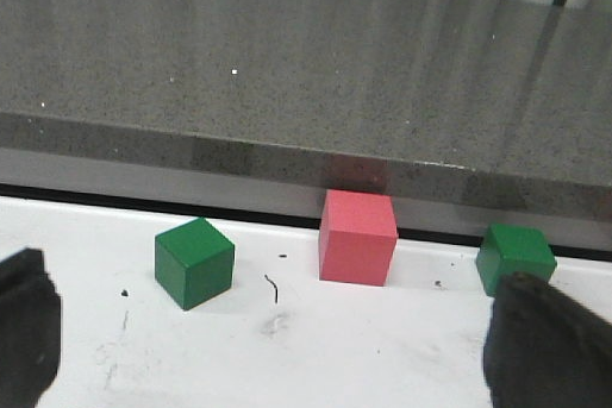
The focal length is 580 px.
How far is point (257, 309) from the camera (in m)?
0.485
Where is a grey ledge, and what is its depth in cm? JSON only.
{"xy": [204, 82], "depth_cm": 61.8}
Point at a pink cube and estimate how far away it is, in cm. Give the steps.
Location: (356, 233)
Endpoints: (353, 282), (363, 193)
Size in pixels = sqrt((363 - 353)^2 + (282 - 193)^2) = 90 px
True size: about 8.2 cm
Distance = focal length * true size / size in pixels = 580 * 8.2 / 90 = 52.8 cm
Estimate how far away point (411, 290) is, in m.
0.527
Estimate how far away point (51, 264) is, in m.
0.500
